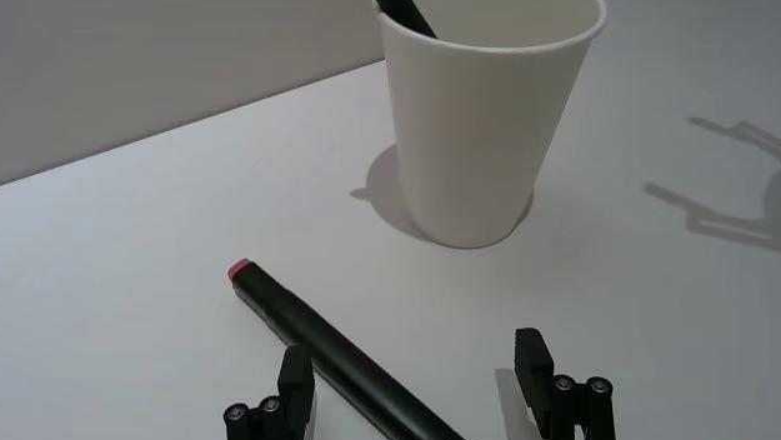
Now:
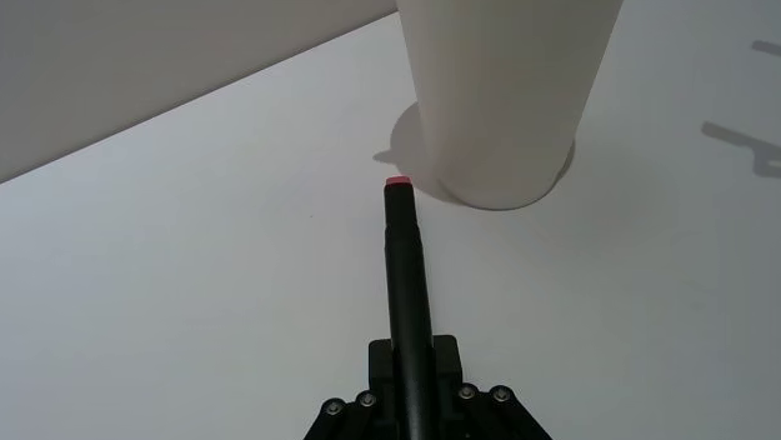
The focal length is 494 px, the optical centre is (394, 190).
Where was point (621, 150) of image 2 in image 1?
[574, 202]
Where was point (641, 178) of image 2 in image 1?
[590, 227]
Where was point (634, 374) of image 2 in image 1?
hidden
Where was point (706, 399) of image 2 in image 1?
[634, 425]
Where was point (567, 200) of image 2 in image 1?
[525, 243]
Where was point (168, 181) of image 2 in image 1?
[155, 201]
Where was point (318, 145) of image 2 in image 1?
[300, 177]
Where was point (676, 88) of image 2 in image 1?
[625, 150]
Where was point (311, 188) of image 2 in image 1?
[292, 216]
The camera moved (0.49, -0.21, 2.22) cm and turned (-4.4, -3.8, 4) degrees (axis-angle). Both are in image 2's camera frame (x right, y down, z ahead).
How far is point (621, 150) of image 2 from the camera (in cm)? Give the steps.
Same point in image 1: (574, 202)
Lens distortion: small
Corrected for the turn = (574, 202) rotated by (4.4, 3.8, -4) degrees = (612, 150)
Disparity in x = 612 − 621 = -9 px, too small to triangulate
Estimated depth ≈ 24.8 cm
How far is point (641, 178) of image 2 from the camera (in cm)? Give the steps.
Same point in image 1: (590, 227)
Lens distortion: small
Corrected for the turn = (590, 227) rotated by (4.4, 3.8, -4) degrees = (629, 174)
Disparity in x = 629 − 641 = -12 px
Pixels from centre = 629 − 394 = 235 px
Depth = (focal length × move right − pixels from centre × move ahead) ÷ disparity = (494 × 0.49 − 235 × 2.22) ÷ (-12) = (242.06 − 521.7) ÷ (-12) = -279.64 ÷ (-12) = 23.3 cm
